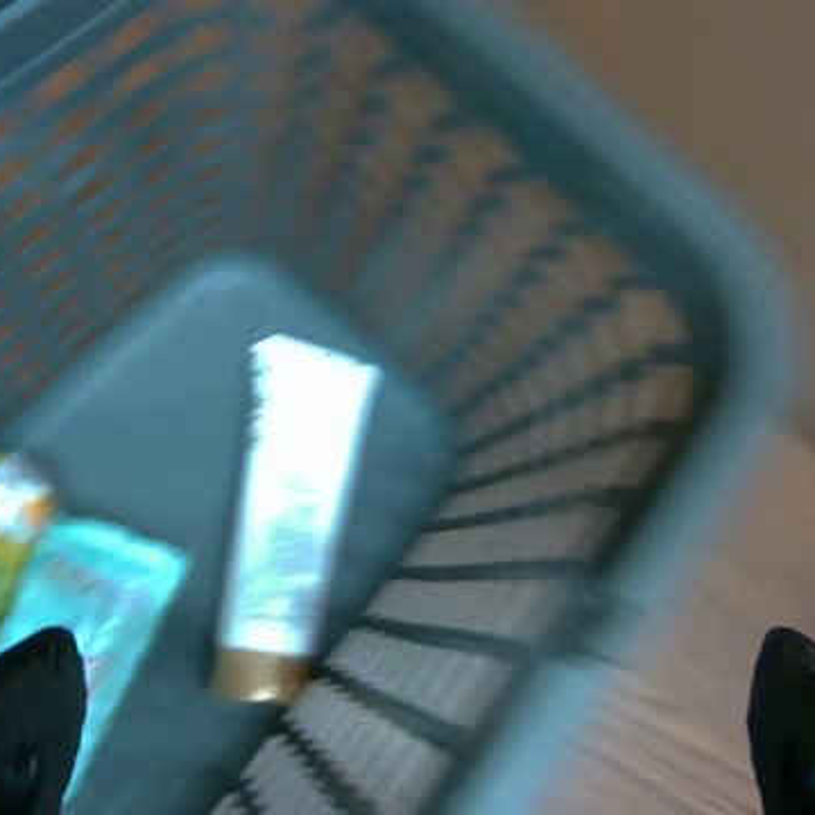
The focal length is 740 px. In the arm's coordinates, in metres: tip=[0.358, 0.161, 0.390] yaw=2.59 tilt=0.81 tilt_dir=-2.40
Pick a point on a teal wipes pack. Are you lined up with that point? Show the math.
Teal wipes pack: at (103, 576)
Spot straight below the gripper: (228, 650)
Gap right in the picture ≈ -0.072 m
Gap up in the picture ≈ 0.038 m
Picture right, in the arm's axes = (cos(yaw), sin(yaw)) = (cos(2.59), sin(2.59)) = (-0.852, 0.524)
Picture up, in the arm's axes = (-sin(yaw), cos(yaw)) = (-0.524, -0.852)
Move = gap right × picture right + gap up × picture up = -0.072 × (-0.852, 0.524) + 0.038 × (-0.524, -0.852) = (0.041, -0.070) m
Target = tip + move = (0.358, 0.161) + (0.041, -0.070) = (0.399, 0.091) m
Distance to move = √(0.041² + (-0.070)²) = 0.081 m
Lined up (within 0.02 m)? 0.081 ≥ 0.02, so no
